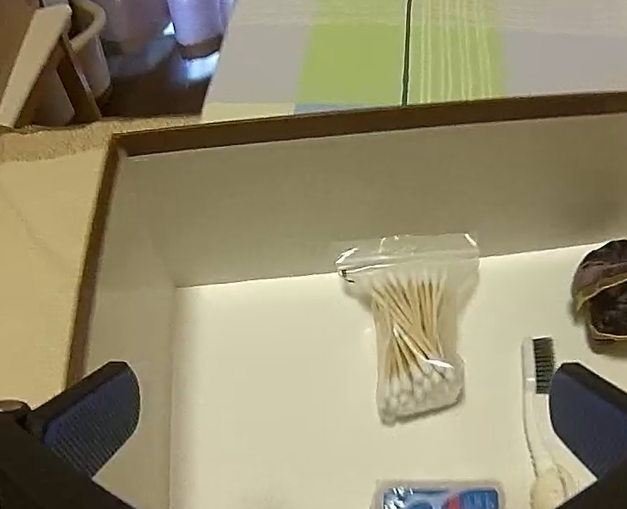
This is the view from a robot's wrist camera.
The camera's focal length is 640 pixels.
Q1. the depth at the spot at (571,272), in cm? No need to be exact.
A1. About 34cm.

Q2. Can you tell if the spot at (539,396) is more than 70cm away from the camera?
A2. Nope.

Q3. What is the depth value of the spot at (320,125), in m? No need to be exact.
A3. About 0.27m.

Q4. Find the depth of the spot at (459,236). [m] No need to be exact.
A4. About 0.34m.

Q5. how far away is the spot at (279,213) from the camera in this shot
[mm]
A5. About 312mm.

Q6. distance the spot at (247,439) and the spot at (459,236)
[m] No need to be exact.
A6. About 0.15m.

